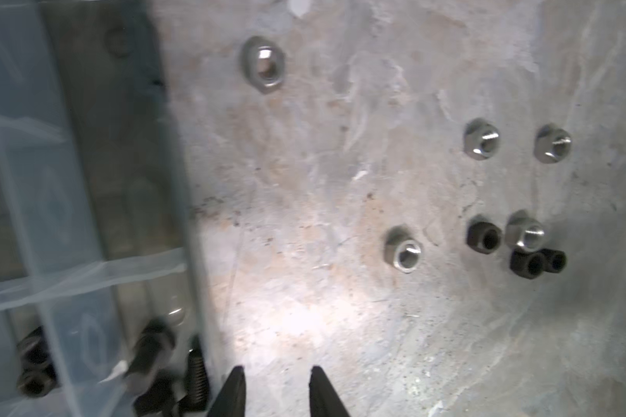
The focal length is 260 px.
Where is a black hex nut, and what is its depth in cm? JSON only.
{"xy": [485, 235], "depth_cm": 20.6}
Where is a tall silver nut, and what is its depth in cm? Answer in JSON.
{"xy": [523, 235], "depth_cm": 20.5}
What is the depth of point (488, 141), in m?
0.196
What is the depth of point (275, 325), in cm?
19.5
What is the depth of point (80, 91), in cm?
15.4
